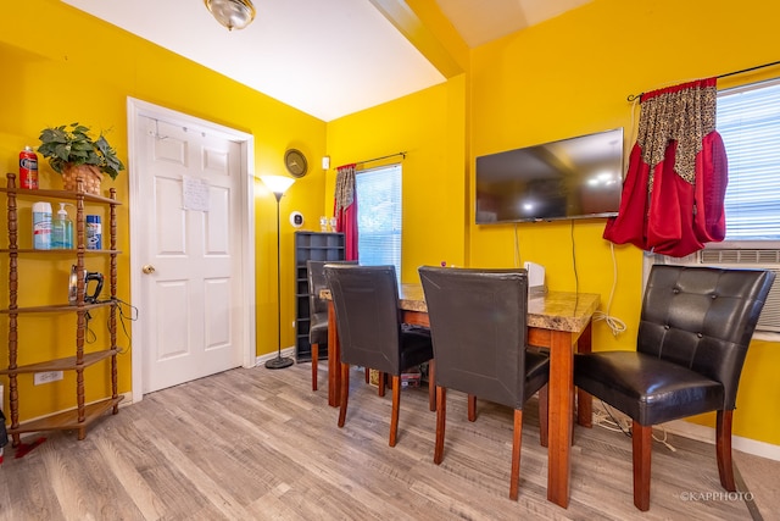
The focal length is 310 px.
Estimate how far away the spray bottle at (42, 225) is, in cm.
174.6
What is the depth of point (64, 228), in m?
1.833
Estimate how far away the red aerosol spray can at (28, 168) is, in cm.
168.6
